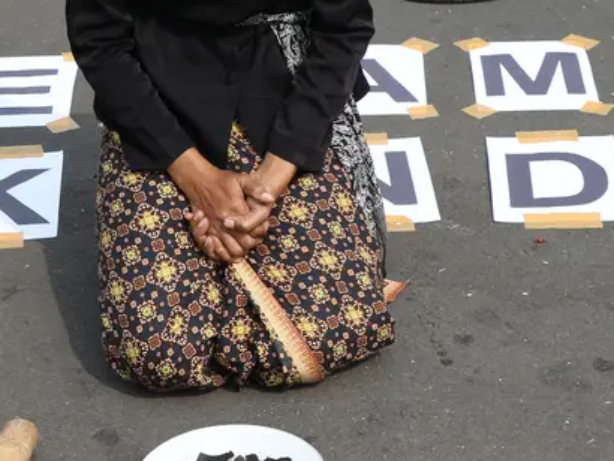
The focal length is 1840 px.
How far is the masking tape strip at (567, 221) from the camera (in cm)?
393.8
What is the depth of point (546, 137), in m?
4.29
